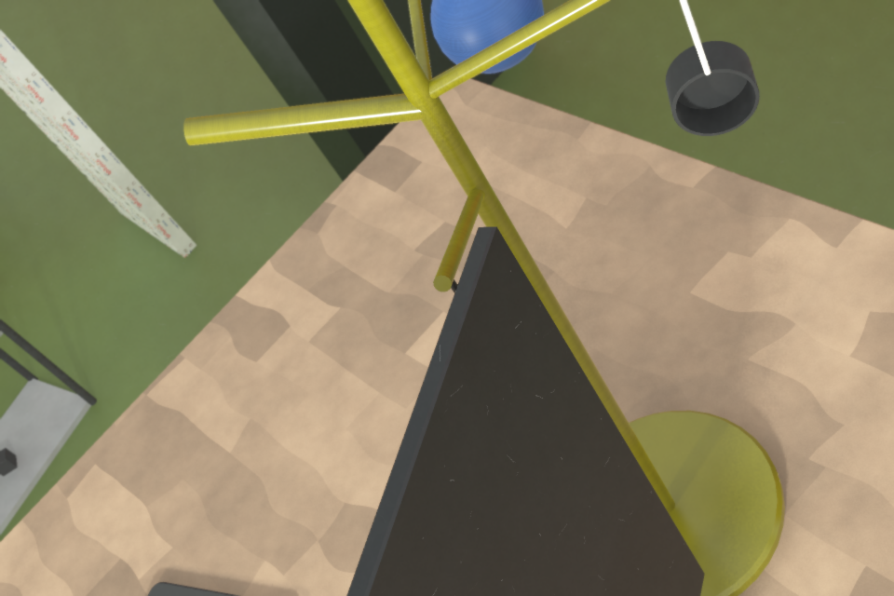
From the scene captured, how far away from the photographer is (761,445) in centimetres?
79.5

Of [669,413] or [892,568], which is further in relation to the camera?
[669,413]

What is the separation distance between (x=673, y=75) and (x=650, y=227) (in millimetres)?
463

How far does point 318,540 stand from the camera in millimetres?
921

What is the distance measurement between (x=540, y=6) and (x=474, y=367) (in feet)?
1.034

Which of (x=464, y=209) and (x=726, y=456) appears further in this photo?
(x=726, y=456)

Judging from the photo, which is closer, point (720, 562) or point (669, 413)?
point (720, 562)

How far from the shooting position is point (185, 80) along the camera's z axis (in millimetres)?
3042

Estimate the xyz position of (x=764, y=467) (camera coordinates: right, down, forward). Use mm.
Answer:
(217, 116, 782)

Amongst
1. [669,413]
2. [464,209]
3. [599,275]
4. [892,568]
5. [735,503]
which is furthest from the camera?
[599,275]

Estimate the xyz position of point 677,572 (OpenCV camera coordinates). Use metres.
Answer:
(0.125, 0.148, 0.618)

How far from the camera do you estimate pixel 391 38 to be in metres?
0.480

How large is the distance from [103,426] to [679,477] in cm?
178.0

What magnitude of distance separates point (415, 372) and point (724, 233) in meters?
0.284

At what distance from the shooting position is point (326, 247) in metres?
1.133

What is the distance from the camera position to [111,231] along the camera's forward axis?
276.3 cm

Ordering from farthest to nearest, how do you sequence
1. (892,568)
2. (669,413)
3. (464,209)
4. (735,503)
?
(669,413) → (735,503) → (892,568) → (464,209)

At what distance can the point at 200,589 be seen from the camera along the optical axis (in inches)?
36.68

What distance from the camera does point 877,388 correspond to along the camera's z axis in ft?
2.614

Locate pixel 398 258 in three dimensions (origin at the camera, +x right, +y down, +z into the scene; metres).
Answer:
(-0.046, -0.037, 1.080)

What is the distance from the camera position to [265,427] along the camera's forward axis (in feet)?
3.346

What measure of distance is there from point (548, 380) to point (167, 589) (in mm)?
582
